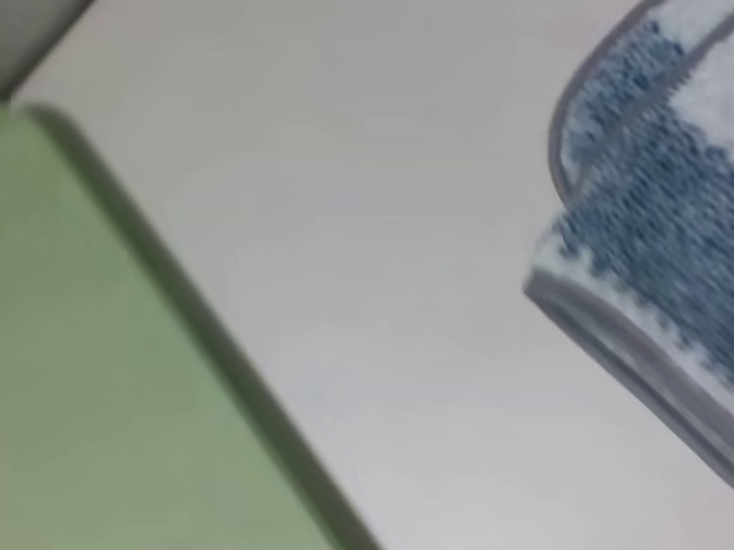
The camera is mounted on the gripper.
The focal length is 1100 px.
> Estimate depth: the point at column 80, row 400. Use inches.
roughly 17.1 in
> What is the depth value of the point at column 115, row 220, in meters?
roughly 0.443 m
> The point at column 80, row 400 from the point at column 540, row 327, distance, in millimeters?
roughly 190 mm
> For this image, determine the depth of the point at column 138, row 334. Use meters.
roughly 0.426 m
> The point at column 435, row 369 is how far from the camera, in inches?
roughly 14.3 in
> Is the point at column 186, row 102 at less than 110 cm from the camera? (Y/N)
Y
